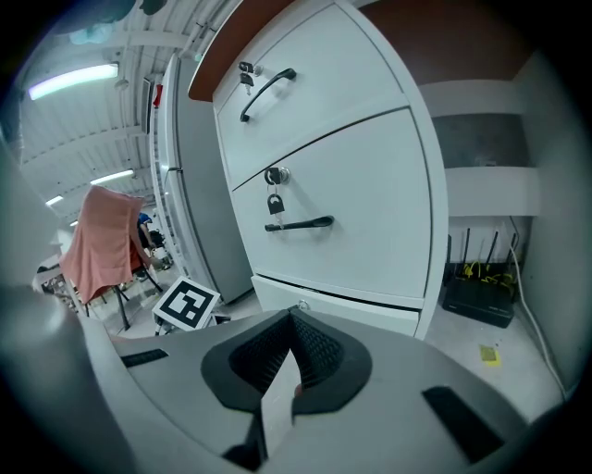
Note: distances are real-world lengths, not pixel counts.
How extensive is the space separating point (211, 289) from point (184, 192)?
1.352ft

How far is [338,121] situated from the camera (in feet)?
0.335

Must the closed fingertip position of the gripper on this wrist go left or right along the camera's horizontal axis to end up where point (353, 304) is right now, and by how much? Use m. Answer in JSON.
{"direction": "right", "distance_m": 0.077}

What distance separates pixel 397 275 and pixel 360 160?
11.1 centimetres

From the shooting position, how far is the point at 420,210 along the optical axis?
8.7cm

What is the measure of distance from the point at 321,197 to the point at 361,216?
0.147 ft

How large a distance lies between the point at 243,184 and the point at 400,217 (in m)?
0.227

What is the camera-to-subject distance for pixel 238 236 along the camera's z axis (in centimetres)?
63.3

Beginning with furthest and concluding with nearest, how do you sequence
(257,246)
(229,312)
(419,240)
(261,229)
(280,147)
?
(229,312)
(257,246)
(261,229)
(280,147)
(419,240)

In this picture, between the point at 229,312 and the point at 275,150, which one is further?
the point at 229,312

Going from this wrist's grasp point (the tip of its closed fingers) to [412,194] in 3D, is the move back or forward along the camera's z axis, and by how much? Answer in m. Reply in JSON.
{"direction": "back", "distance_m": 0.019}

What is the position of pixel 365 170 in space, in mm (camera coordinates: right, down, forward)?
(60, -59, 105)

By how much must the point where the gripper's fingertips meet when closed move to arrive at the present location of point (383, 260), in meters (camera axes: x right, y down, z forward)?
(0.091, -0.033, 0.012)

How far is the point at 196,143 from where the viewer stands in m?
0.461

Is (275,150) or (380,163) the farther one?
(275,150)

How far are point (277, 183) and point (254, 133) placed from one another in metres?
0.097

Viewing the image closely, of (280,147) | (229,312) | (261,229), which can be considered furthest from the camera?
(229,312)

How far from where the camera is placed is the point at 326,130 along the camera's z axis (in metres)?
0.111

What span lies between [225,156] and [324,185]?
0.727 ft

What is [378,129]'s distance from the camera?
3.34 inches

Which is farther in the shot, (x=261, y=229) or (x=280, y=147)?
(x=261, y=229)

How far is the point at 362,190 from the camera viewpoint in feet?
0.369

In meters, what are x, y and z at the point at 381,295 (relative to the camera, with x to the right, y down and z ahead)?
(0.092, 0.060, 0.129)

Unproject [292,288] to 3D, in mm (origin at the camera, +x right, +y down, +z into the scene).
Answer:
(-4, 78, 213)

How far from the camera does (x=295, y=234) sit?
18.0 centimetres

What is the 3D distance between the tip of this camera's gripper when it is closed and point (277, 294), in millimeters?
141

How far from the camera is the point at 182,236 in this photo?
466mm
